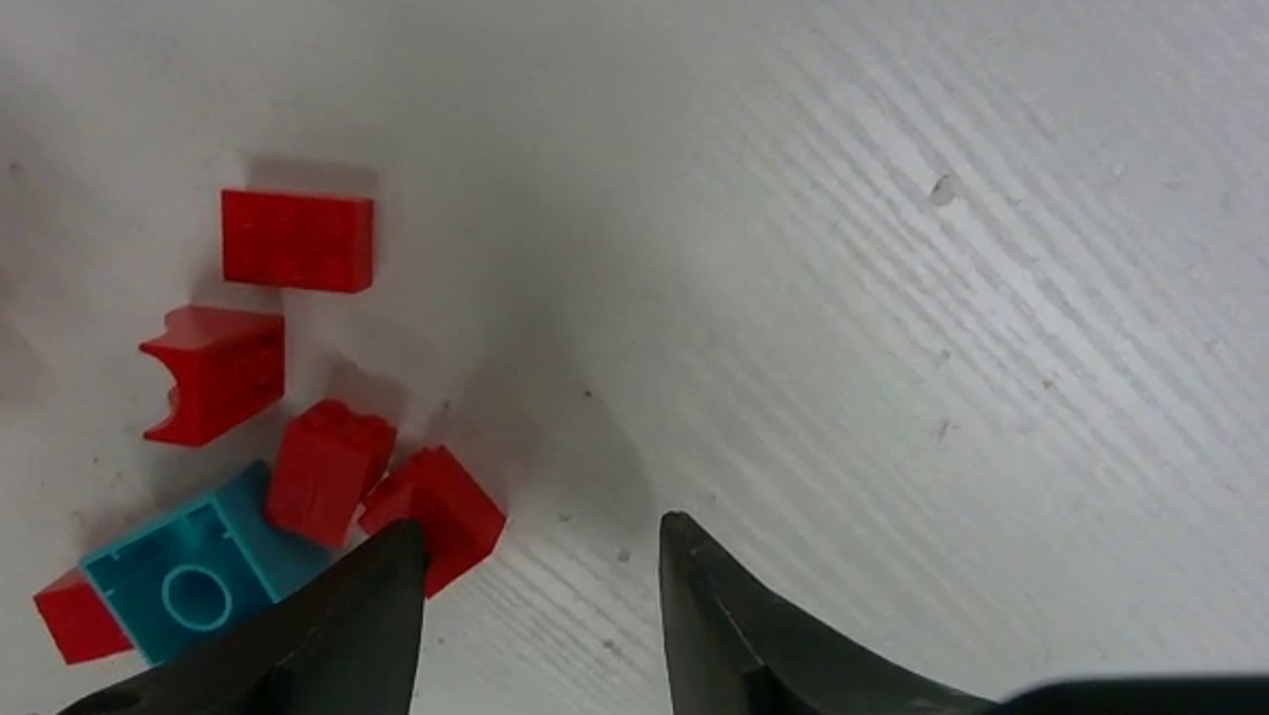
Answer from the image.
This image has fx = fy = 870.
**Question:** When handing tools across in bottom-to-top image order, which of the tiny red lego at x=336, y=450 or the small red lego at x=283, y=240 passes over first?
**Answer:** The tiny red lego

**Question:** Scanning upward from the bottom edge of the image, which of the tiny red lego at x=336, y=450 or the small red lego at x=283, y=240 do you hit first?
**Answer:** The tiny red lego

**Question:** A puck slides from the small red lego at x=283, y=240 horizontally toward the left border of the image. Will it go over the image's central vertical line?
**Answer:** No

